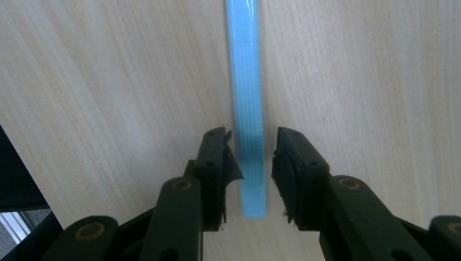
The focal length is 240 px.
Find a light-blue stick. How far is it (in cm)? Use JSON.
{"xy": [243, 51], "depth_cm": 10.7}
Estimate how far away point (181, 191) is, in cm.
6.3
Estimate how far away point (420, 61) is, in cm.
11.1
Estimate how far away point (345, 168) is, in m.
0.13
